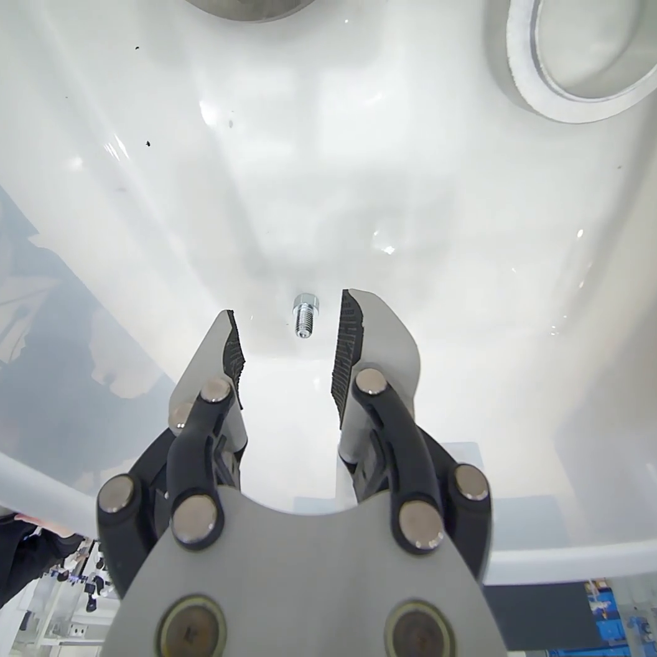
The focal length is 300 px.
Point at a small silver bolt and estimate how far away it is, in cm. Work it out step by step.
Location: (305, 313)
Endpoints: (300, 338), (308, 293)
Apparent size = √((308 - 300)² + (338 - 293)²) = 46 px
Actual size ≈ 2.2 cm
Distance from the camera = focal length · actual size / apparent size = 300 · 2.2 / 46 = 14.3 cm
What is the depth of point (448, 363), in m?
0.172
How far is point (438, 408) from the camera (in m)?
0.208
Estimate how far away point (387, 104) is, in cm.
8.7
